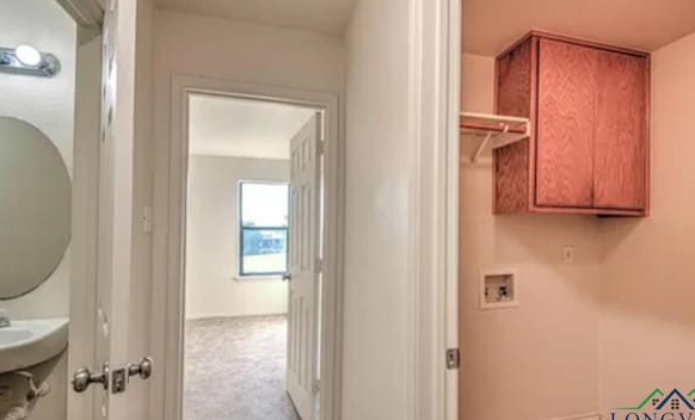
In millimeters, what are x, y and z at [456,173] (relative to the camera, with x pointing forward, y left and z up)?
(1215, -340, 113)

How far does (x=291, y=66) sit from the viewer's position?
7.02 ft

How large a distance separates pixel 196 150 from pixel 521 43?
14.5 feet

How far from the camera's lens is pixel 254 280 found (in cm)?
579

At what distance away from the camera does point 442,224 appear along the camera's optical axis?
3.91ft

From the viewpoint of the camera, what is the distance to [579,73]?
6.88 ft

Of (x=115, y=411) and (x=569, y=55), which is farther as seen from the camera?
(x=569, y=55)

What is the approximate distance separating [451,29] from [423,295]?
826 millimetres

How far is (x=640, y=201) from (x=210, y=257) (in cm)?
499

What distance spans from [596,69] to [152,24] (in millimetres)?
2302

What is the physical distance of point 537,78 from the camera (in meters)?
2.06

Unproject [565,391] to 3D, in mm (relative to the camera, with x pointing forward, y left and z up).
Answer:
(2437, -1364, -1138)

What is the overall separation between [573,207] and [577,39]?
2.95ft

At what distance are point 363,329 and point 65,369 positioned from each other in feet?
4.44

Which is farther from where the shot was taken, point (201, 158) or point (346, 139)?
point (201, 158)

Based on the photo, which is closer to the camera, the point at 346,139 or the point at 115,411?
the point at 115,411

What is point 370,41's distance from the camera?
1.73 metres

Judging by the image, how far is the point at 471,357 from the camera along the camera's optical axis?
2289 millimetres

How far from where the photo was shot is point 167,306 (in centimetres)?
193

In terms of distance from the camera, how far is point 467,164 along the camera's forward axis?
2321 millimetres

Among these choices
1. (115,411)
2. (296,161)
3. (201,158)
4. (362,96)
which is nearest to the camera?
(115,411)

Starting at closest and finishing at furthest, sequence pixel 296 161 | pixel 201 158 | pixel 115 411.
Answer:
pixel 115 411 → pixel 296 161 → pixel 201 158

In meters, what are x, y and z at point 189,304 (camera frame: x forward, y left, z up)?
(5.48, 2.16, -1.30)
